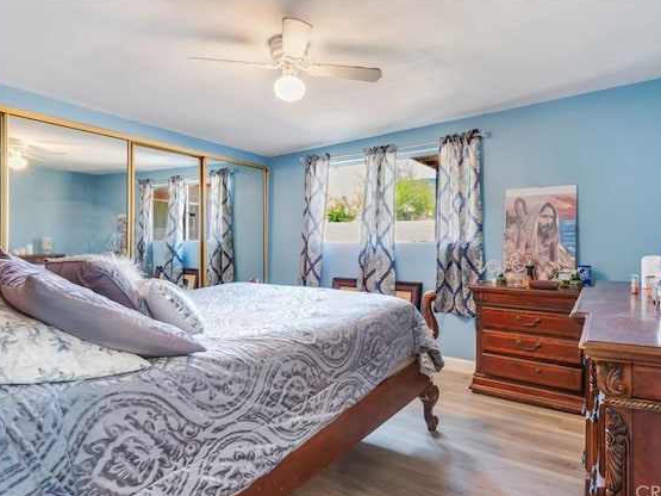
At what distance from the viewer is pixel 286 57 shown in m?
2.11

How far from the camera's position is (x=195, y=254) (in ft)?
14.7

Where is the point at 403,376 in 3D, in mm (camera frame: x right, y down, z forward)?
(426, 744, 2162)

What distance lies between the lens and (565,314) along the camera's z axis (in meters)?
2.73

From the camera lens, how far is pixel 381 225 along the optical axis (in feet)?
13.2

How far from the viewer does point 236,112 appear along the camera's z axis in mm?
3472

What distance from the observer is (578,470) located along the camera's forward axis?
197 centimetres

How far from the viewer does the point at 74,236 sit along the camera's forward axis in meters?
3.42

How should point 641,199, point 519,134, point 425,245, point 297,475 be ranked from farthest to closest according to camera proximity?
point 425,245, point 519,134, point 641,199, point 297,475

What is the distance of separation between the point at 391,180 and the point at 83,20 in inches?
110

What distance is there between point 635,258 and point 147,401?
11.1 feet

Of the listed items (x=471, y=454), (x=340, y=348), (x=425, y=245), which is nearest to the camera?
(x=340, y=348)

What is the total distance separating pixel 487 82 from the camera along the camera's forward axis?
277cm

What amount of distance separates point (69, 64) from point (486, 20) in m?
2.63

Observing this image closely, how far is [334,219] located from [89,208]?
2455 millimetres

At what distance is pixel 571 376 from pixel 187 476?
2746mm

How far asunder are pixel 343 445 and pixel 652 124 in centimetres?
316

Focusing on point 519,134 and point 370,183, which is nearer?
point 519,134

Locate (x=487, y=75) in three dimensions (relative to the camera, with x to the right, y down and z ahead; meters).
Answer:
(1.13, -1.24, 2.65)

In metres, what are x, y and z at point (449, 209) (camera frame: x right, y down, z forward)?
(1.18, -0.38, 3.64)

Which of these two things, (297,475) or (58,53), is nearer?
(297,475)

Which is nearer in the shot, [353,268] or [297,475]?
[297,475]

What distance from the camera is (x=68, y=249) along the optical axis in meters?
3.37
